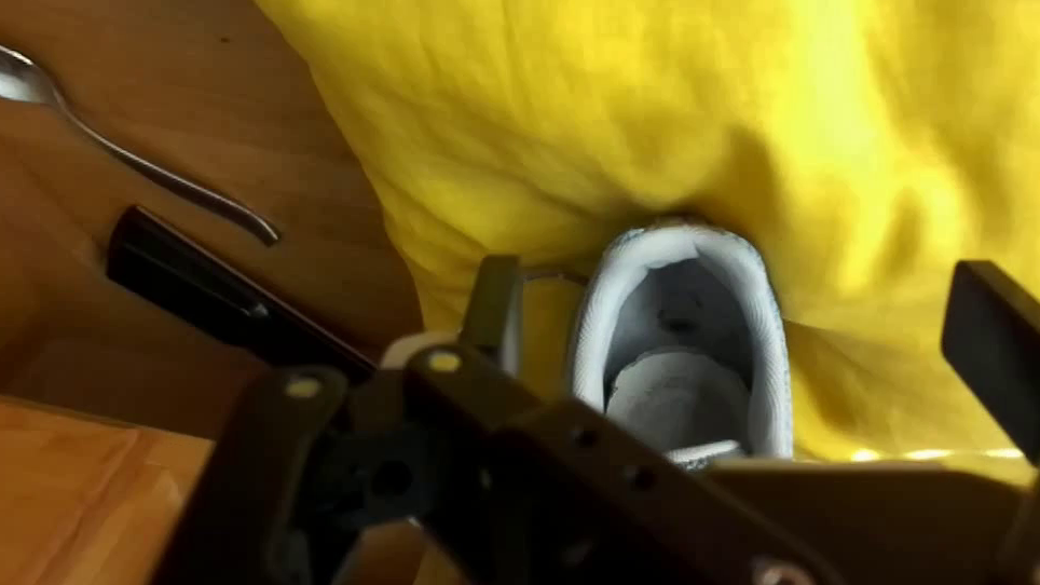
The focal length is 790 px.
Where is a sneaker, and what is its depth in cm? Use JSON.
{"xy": [678, 341], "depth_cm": 28.4}
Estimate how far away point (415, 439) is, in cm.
11.2
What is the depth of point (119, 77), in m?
0.44
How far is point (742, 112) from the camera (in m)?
0.24
